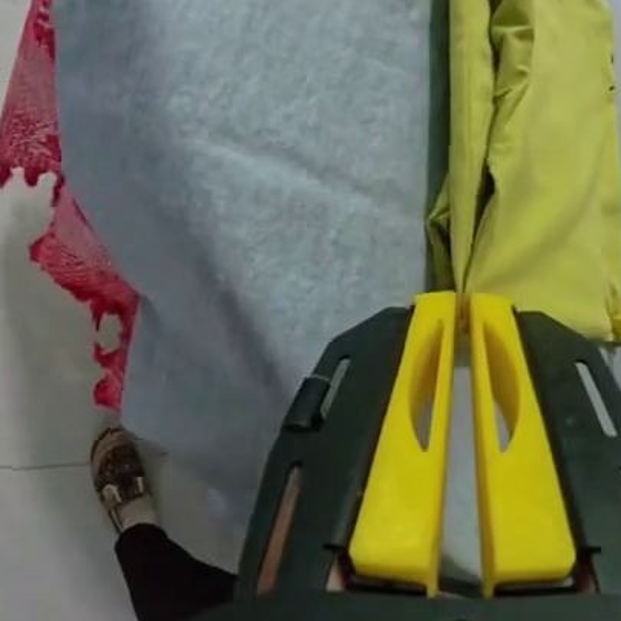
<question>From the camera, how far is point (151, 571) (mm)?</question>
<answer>around 810 mm</answer>
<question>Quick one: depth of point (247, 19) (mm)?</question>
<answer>around 190 mm</answer>
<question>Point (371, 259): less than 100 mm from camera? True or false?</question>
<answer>false</answer>
